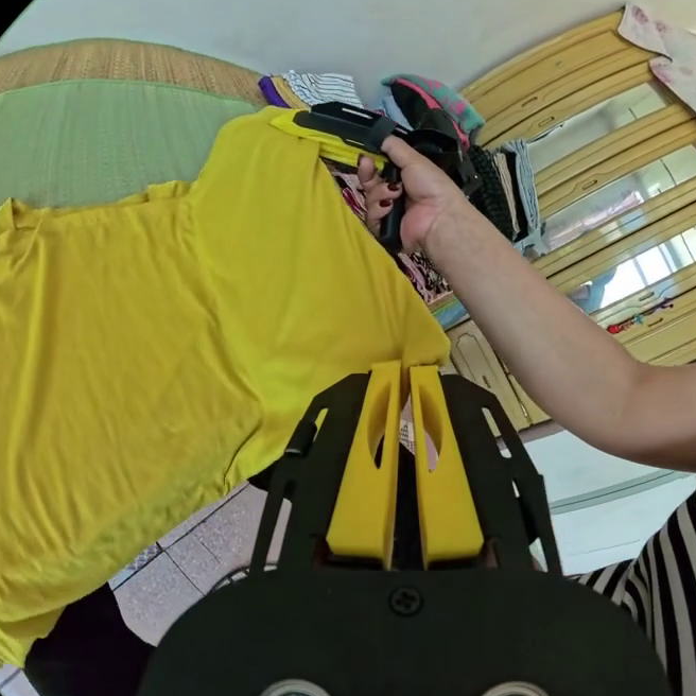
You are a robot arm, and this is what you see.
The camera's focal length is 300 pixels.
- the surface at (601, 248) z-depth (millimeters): 1207
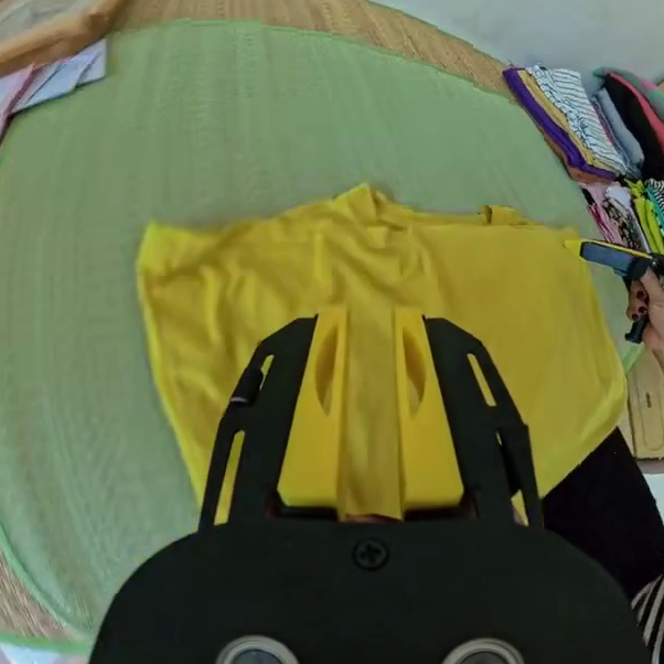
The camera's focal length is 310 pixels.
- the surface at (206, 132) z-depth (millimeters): 312
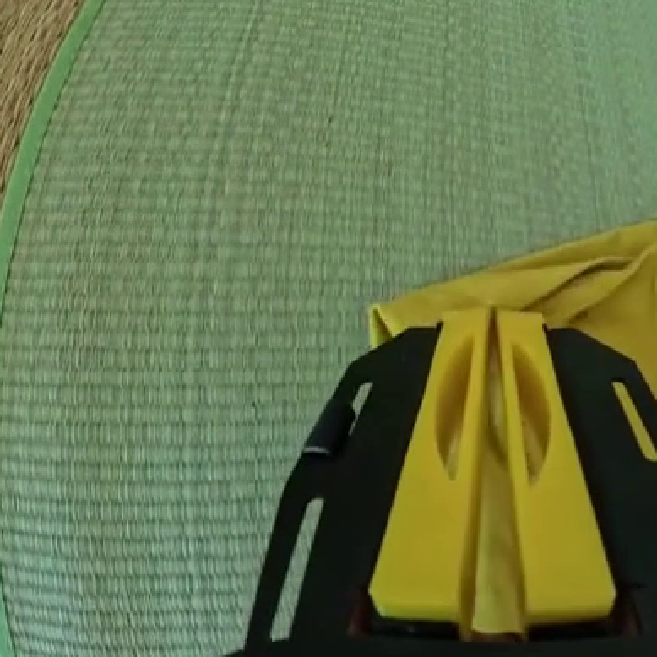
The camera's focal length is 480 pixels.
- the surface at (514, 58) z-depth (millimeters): 277
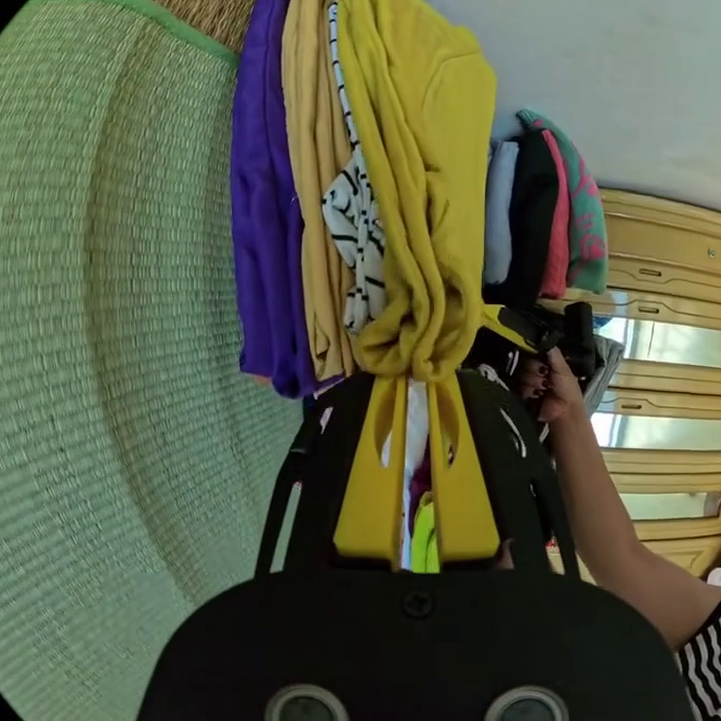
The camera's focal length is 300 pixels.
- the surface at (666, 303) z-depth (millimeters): 546
